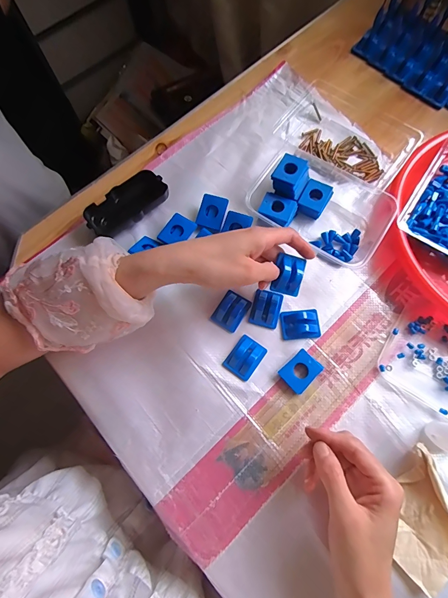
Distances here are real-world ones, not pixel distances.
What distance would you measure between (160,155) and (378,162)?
1.012ft

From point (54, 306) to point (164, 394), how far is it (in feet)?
0.486

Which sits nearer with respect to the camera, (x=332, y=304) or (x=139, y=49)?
(x=332, y=304)

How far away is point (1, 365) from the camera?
0.329 meters

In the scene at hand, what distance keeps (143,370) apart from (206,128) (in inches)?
14.40

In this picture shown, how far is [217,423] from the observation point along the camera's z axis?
1.158ft

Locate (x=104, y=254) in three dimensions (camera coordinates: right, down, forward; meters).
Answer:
(-0.110, -0.041, 0.298)

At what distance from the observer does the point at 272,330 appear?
38.5 centimetres

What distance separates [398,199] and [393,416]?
0.839 ft

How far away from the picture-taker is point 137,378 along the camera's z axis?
0.361 m

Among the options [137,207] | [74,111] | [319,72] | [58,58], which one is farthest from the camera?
[74,111]

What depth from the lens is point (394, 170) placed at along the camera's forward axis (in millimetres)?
421

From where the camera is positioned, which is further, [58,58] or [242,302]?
[58,58]

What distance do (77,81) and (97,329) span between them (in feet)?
3.546

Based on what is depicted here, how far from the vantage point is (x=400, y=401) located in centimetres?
35.7

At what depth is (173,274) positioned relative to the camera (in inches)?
11.38

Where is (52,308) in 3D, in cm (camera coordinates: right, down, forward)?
(-15.5, 0.9, 29.1)

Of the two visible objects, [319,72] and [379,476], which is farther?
[319,72]

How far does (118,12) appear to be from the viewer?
0.961 metres

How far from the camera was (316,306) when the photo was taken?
39.4cm

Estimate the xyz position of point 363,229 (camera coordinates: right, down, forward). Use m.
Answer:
(0.183, -0.091, 0.423)

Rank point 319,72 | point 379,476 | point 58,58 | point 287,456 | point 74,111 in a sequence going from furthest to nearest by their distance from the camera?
point 74,111
point 58,58
point 319,72
point 287,456
point 379,476

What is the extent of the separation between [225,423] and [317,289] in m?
0.194
